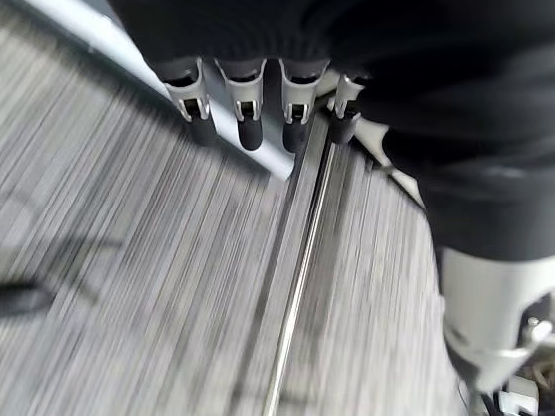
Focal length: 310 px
Operator: Please report the distance between the lens and the point at (161, 327). Use cm.
Robot: Roughly 66.9 centimeters.
Operator: Which is nearer to the camera, would you say: the point at (36, 393) or the point at (268, 294)?
Robot: The point at (36, 393) is closer to the camera.
Operator: How far is the point at (303, 359) from where the picture was taken (cm)?
Robot: 92.7 centimeters.
Operator: I'd like to know the distance between the point at (36, 393) and the point at (8, 182). Use cm.
Robot: They're about 35.2 centimeters apart.
Operator: Please tell me the depth of the point at (357, 287) as seen from the camera. Use cm.
Robot: Depth: 115.8 centimeters.
Operator: The point at (473, 247) and the point at (8, 182): how much farther off is the second one (cm)?
Robot: Depth difference is 48.2 centimeters.
